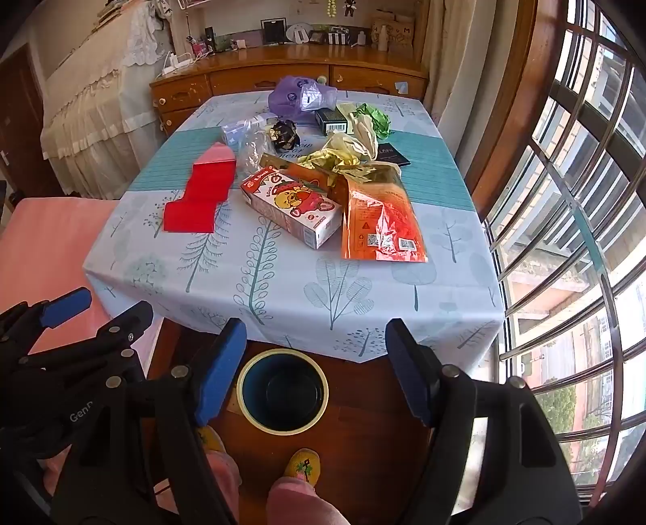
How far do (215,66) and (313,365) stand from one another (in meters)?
1.140

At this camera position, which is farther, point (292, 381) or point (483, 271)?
point (292, 381)

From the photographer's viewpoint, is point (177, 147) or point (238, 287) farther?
point (177, 147)

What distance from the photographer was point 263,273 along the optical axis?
29.3cm

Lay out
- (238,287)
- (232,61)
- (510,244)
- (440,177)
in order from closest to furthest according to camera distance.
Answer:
1. (238,287)
2. (440,177)
3. (232,61)
4. (510,244)

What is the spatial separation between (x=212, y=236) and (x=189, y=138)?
1.148 ft

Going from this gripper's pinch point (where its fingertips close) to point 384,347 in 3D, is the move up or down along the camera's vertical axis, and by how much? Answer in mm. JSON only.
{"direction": "down", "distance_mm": 101}

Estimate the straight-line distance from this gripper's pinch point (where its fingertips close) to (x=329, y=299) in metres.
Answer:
0.144

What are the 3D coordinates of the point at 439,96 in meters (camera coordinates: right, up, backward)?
(0.395, 0.505, -0.606)

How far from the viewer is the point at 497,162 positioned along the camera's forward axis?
0.559 meters

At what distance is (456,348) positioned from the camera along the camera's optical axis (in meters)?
0.321

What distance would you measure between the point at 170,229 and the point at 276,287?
198mm

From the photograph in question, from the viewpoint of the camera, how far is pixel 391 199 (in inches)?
11.66

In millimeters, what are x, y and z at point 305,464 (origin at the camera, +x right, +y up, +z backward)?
(-37, -689, -600)

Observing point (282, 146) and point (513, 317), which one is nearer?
point (282, 146)

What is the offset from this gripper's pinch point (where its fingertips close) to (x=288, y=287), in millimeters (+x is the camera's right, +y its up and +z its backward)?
(-33, -2, -153)

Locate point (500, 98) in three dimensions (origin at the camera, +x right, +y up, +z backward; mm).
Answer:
(509, 429, -440)

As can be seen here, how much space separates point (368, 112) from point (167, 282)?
1.495 ft

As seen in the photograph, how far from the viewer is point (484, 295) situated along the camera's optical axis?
0.870 ft

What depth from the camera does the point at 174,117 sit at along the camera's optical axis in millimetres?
947

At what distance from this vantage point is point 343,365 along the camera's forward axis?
2.808 feet

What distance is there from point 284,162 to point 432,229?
237 mm

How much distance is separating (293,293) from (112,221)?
1.305 ft

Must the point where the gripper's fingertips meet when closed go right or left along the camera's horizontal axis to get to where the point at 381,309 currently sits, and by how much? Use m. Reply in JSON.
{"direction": "right", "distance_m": 0.070}

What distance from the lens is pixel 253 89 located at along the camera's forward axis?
81.1cm

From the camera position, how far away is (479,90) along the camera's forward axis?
1.757 ft

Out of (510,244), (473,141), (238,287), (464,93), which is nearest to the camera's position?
(238,287)
